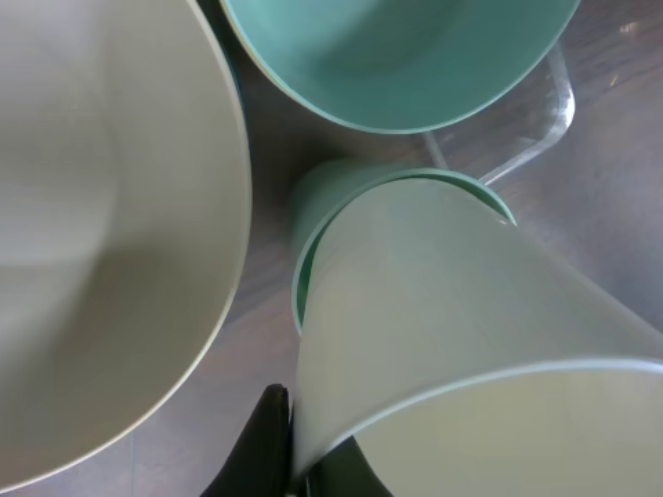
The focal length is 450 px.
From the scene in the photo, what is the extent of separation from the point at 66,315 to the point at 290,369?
0.12 m

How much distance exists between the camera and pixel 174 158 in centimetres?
16.2

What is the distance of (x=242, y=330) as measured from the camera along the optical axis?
240 mm

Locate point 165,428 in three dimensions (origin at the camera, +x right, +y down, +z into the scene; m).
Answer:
(-0.096, 0.104, 0.252)

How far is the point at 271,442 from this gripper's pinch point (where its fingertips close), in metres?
0.03

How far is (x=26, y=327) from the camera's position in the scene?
0.17 m

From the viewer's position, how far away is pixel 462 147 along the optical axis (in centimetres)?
23.2

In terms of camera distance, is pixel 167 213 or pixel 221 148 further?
pixel 167 213

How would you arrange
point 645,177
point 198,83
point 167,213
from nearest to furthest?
1. point 198,83
2. point 167,213
3. point 645,177

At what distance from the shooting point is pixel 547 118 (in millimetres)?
238

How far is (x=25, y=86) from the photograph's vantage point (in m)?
0.15

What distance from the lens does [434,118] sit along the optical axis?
151 millimetres

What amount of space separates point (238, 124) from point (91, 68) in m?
0.06

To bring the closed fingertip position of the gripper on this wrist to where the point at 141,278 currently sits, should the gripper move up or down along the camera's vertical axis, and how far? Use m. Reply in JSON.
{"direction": "up", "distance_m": 0.022}

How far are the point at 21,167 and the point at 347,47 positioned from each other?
13.4 cm

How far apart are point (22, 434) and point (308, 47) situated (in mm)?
181

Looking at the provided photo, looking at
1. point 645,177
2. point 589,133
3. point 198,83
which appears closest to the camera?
point 198,83

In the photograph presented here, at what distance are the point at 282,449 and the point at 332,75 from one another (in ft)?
0.48

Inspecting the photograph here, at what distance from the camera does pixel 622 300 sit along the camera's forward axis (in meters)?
0.30

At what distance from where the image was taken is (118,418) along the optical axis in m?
0.15

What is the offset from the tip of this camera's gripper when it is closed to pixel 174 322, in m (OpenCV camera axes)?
(-0.051, -0.006, 0.069)

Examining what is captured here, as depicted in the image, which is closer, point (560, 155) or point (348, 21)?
point (348, 21)

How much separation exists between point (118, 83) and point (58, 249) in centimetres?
7.1

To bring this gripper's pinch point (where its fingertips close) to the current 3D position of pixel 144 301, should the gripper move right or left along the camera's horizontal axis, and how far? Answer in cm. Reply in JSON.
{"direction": "left", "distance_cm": 6.7}

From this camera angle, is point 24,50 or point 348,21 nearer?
point 24,50

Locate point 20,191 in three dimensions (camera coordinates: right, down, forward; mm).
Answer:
(-119, -22, 163)

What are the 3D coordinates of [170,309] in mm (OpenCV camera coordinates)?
(-61, 23, 167)
